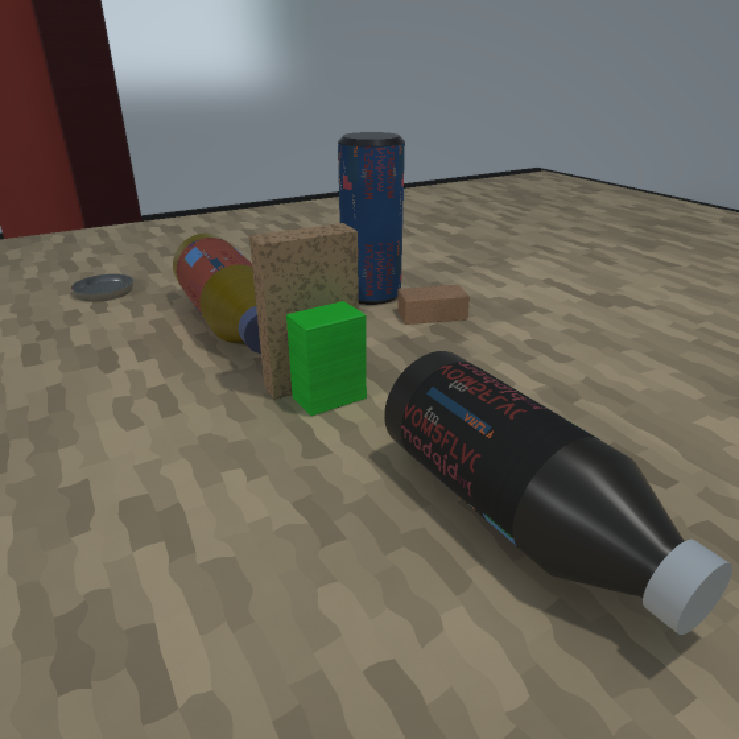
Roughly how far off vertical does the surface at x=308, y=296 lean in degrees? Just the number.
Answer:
0
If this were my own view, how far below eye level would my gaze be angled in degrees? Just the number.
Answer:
29
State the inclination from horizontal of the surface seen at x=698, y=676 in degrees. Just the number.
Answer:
0
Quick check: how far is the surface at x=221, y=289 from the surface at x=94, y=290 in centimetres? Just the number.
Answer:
19.3
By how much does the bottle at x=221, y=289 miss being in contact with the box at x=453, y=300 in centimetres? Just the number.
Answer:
9.7
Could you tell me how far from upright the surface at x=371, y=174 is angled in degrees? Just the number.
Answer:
0
